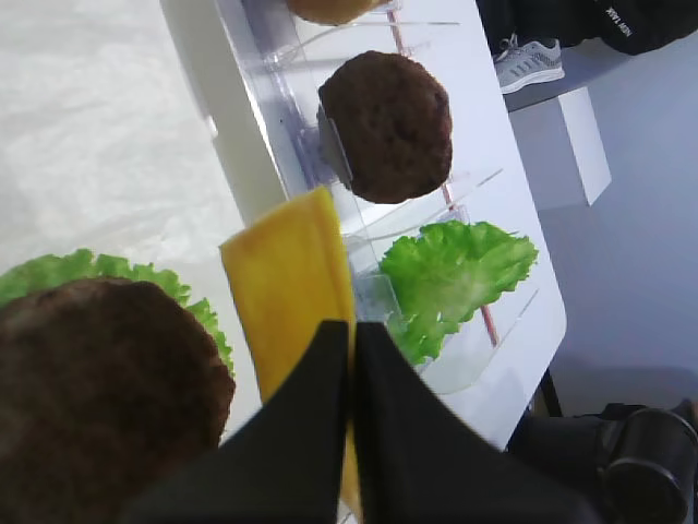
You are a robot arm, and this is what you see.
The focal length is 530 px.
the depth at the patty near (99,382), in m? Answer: It's about 0.174 m away.
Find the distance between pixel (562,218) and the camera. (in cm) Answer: The camera is 193.7 cm from pixel (562,218).
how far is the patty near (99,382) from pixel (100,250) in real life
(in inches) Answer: My estimate is 2.6 in.
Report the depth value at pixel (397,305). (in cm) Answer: Somewhere near 32.9 cm.
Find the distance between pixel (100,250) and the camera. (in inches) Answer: It's roughly 8.7 in from the lens.
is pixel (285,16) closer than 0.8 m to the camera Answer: Yes.
